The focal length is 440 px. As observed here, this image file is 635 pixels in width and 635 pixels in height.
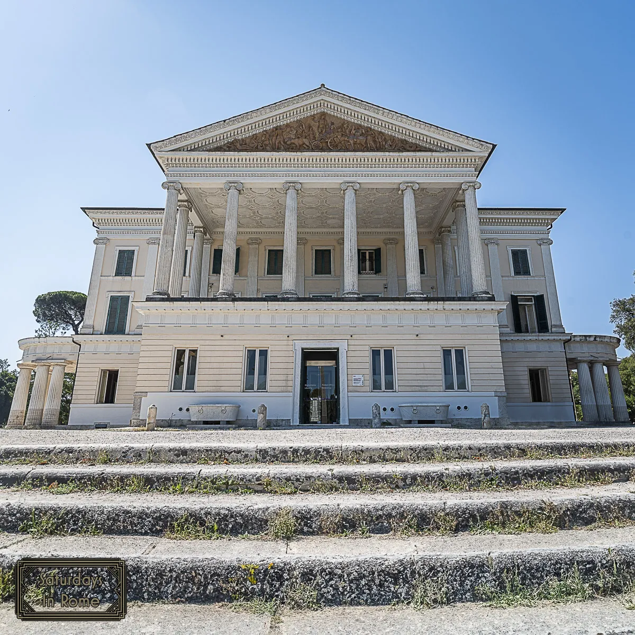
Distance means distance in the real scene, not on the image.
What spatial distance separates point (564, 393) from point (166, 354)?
23070 millimetres

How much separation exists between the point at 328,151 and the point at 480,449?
64.1 ft

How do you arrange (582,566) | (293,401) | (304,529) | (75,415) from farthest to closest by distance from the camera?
1. (75,415)
2. (293,401)
3. (304,529)
4. (582,566)

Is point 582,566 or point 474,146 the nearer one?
point 582,566

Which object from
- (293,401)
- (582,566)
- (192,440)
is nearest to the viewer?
(582,566)

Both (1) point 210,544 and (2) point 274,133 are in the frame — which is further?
(2) point 274,133

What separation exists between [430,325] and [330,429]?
954cm

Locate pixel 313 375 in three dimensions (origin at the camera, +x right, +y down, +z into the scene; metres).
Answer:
(-0.22, 2.85, 21.45)

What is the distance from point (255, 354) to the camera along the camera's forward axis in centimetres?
1958

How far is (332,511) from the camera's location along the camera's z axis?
4.49 meters

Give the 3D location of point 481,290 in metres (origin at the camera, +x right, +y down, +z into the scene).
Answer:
(7.80, -1.27, 20.72)

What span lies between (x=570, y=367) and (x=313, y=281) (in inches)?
700

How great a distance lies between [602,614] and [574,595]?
0.29 metres

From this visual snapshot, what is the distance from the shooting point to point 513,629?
308 cm

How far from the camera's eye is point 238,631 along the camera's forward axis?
10.0 feet

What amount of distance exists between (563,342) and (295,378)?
1823cm

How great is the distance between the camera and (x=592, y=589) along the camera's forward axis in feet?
11.7

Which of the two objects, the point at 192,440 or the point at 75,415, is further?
the point at 75,415

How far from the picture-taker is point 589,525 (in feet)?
15.2

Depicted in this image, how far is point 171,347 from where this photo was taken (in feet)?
64.2

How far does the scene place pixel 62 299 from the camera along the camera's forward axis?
52062mm

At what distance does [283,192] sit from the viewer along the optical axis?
23984 millimetres

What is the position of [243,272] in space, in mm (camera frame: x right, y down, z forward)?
(-4821, -2900, 28312)
